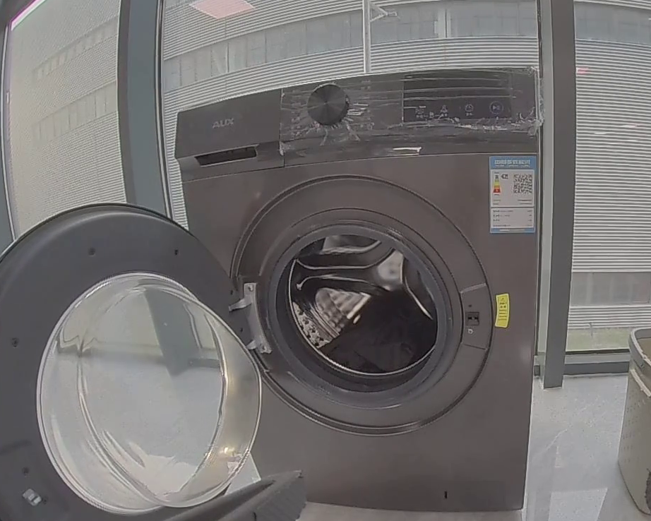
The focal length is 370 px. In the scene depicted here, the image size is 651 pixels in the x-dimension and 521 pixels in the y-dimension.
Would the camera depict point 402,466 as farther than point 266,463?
No

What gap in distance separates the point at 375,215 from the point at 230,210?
24.6 centimetres

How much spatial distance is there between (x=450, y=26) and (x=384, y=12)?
0.714ft

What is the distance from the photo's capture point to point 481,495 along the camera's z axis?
59.9 cm

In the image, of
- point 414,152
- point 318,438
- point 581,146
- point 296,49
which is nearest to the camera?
point 414,152

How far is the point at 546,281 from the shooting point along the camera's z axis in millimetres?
949

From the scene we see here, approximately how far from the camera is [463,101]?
0.457 m

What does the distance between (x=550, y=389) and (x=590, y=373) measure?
0.183 m

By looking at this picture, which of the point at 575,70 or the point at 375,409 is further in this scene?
the point at 575,70

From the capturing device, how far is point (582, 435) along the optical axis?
28.81 inches

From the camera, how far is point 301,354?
2.289 ft

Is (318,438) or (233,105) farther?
(318,438)

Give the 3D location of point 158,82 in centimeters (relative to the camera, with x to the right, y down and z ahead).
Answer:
(-70.2, -69.6, 144.5)

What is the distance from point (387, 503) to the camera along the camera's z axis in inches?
26.92

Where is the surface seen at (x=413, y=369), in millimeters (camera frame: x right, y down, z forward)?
(156, 203, 655)

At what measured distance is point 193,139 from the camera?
63.1 centimetres

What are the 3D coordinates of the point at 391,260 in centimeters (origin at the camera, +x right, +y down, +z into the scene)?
(11.2, 0.0, 63.5)

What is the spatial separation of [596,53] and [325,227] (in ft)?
3.102

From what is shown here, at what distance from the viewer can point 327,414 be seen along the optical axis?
677mm

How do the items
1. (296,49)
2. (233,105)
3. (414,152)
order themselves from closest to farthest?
(414,152) < (233,105) < (296,49)

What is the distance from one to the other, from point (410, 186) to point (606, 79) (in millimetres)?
833

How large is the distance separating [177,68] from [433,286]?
1.392 metres

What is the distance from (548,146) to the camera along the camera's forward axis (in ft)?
2.878
